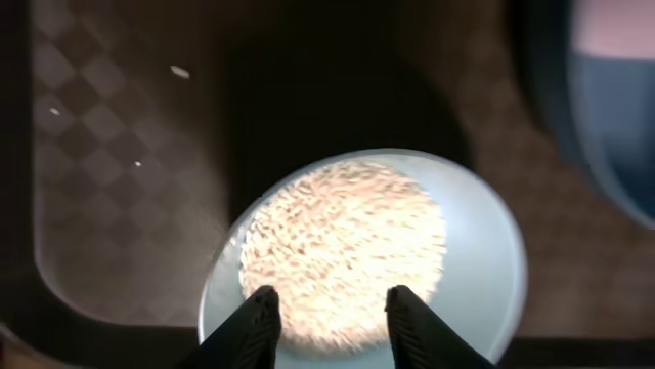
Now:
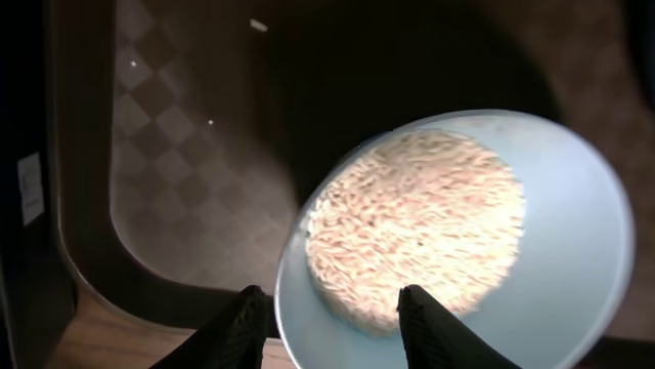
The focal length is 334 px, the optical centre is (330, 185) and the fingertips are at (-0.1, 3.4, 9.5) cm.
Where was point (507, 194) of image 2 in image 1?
[427, 215]
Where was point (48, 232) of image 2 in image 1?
out of view
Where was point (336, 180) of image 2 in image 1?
[264, 213]
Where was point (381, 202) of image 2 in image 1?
[309, 231]
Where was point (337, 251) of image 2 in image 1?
[271, 280]
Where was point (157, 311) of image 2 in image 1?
[91, 355]
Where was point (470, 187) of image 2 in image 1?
[392, 211]
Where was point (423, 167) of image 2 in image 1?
[346, 196]
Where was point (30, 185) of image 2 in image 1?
out of view
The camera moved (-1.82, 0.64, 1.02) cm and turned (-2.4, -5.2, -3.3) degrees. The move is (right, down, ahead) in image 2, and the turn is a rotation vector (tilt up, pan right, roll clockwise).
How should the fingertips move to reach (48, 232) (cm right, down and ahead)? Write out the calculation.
Match in image 1: out of view, so can't triangulate
Depth by eye ≈ 12.1 cm
Right of the camera ≈ -10.4 cm
Down from the camera ≈ 1.7 cm
Offset = (right, down, depth) − fingertips = (-10.4, 1.7, 12.1) − (-0.1, 3.4, 9.5) = (-10.3, -1.7, 2.6) cm
Between the fingers? no
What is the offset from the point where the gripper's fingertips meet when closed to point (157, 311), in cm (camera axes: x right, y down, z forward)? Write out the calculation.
Match in image 1: (91, 355)
Lens distortion: small
Without the rotation = (91, 355) rotated by (2.4, 5.2, 3.3) degrees = (130, 317)
Disparity in x = 130 − 157 = -27 px
Pixels from centre = 130 − 330 = -200 px
Depth = (focal length × move right − pixels from centre × move ahead) / disparity = (334 × (-1.82) − (-200) × 1.02) / (-27) = (-607.88 − (-204)) / (-27) = -403.88 / (-27) = 15.0 cm
Right of the camera = (x − centre x) × depth / focal length = (157 − 330) × 15.0 / 334 = -7.8 cm
Down from the camera = (y − centre y) × depth / focal length = (311 − 185) × 15.0 / 334 = 5.7 cm
Offset = (right, down, depth) − fingertips = (-7.8, 5.7, 15.0) − (-0.1, 3.4, 9.5) = (-7.7, 2.3, 5.5) cm
Between the fingers? no
